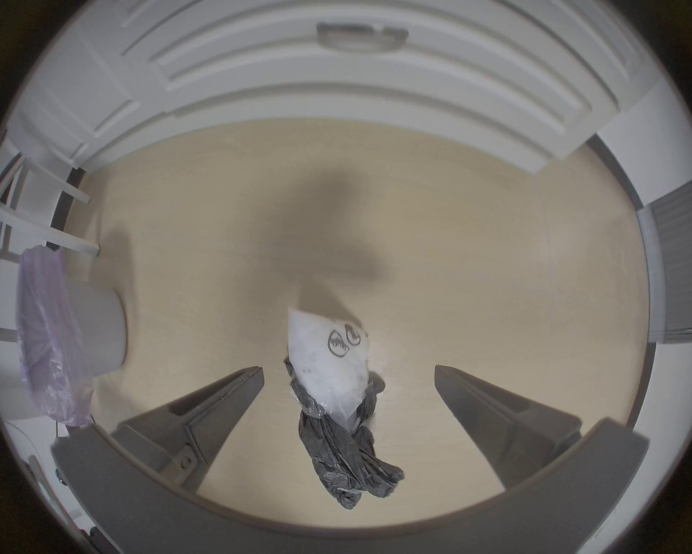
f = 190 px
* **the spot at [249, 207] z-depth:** 24.9 centimetres
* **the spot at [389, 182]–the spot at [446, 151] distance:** 14.6 centimetres
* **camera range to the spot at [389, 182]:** 25.9 centimetres
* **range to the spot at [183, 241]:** 24.1 centimetres
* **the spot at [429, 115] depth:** 23.2 centimetres
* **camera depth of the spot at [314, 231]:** 24.5 centimetres
